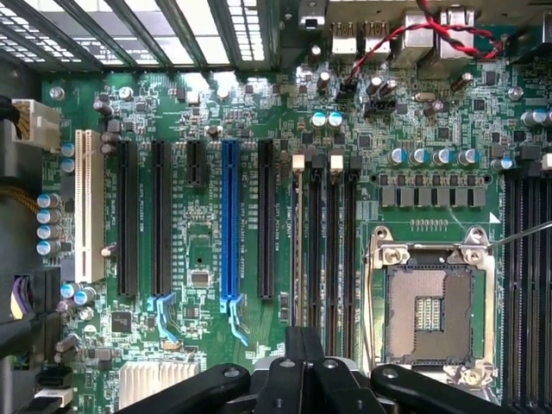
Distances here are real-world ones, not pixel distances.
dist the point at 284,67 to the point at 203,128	2.4 in
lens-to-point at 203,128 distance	7.9 in
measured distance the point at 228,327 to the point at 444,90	7.5 in
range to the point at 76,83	8.0 in
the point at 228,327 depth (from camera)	8.0 in
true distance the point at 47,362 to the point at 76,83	6.7 in
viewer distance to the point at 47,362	8.0 in
